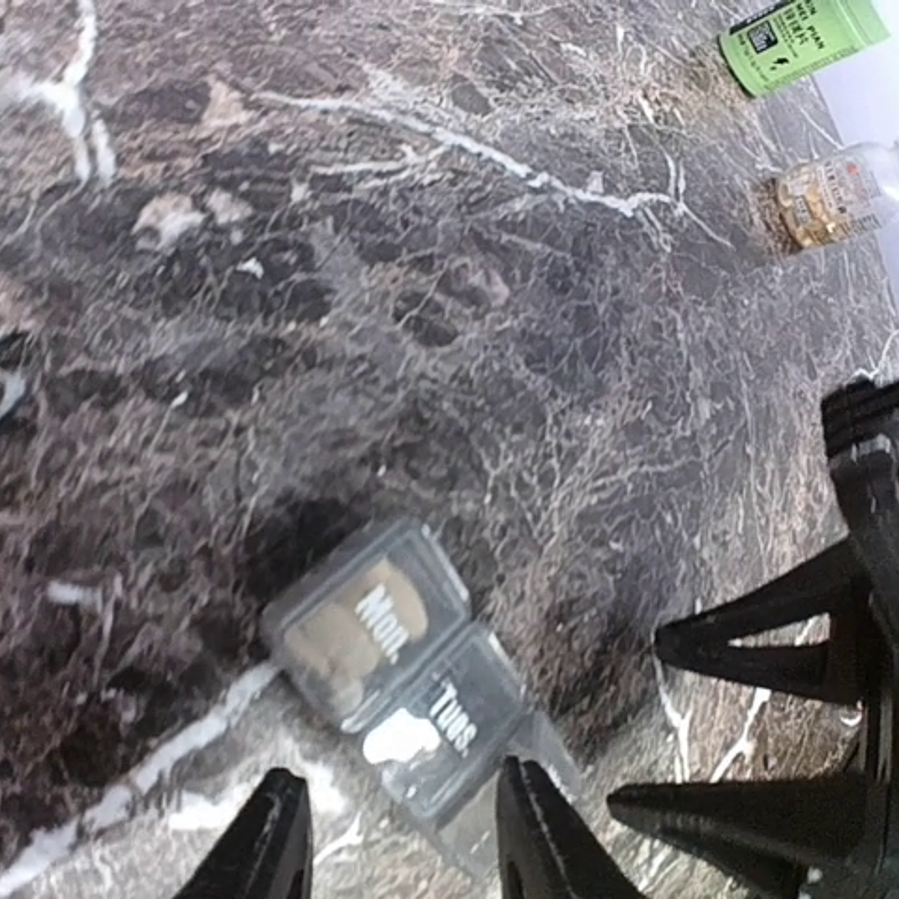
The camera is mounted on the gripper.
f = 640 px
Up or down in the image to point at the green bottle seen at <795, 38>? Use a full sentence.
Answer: In the camera picture, the jaws need to travel toward the green bottle seen at <795, 38> by going up.
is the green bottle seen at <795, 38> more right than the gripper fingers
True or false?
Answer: True
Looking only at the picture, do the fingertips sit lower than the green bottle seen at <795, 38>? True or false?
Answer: True.
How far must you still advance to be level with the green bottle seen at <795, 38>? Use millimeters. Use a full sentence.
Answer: Projected onto the approach axis, the distance from the fingertips to the green bottle seen at <795, 38> comes to 286 mm.
